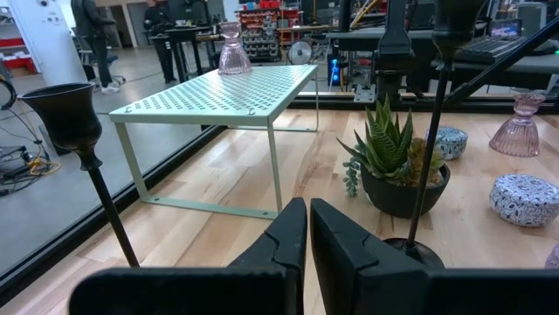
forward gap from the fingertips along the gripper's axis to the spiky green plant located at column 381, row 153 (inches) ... 8.8
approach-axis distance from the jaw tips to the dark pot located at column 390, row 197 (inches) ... 8.1
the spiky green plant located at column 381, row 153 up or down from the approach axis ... down
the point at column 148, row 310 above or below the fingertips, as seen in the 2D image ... below
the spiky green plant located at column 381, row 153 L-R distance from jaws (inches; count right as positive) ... 4.2
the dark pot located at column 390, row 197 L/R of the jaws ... right
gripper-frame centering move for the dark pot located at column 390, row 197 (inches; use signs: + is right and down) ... 4.7, 4.0
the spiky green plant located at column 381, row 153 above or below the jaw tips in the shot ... above
